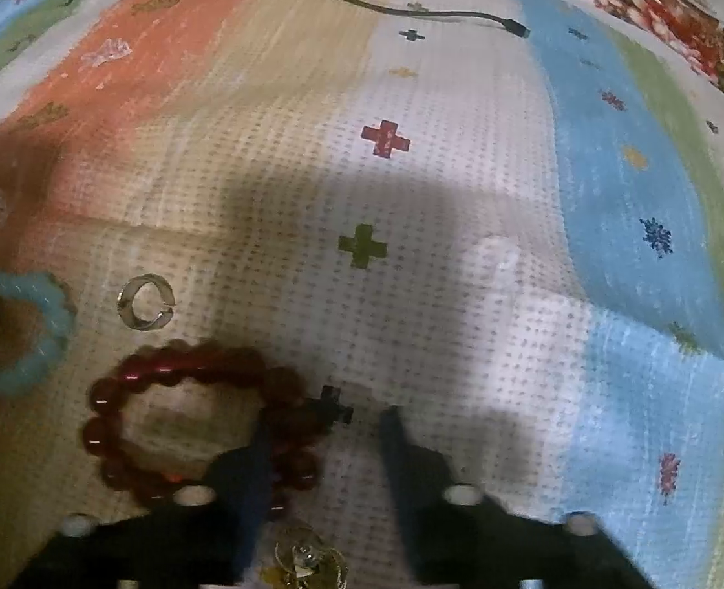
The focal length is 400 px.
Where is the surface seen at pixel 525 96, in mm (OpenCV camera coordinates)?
(93, -113, 192)

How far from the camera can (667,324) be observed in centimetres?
13.6

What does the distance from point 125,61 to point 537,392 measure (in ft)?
0.881

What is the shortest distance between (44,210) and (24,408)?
88 mm

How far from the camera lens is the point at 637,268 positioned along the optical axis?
148 millimetres

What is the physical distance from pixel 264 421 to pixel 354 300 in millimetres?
47

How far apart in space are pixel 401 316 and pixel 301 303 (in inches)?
1.26

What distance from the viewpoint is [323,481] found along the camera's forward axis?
0.105m

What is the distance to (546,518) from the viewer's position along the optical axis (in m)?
0.103

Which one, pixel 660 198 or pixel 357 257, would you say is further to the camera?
pixel 660 198

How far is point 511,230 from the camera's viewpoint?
0.464 feet

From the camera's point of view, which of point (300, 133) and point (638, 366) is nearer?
point (638, 366)

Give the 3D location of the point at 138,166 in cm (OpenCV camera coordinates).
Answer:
(-9.3, -5.6, 14.3)

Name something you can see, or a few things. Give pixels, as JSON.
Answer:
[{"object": "small silver ring", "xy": [147, 303]}, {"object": "dark red bead bracelet", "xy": [182, 422]}, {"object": "thin black cable", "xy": [389, 8]}]

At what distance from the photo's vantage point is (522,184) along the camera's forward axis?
0.160 meters

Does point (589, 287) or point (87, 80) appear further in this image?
point (87, 80)

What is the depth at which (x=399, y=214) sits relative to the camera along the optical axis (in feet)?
0.463

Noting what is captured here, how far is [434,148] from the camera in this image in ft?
0.527
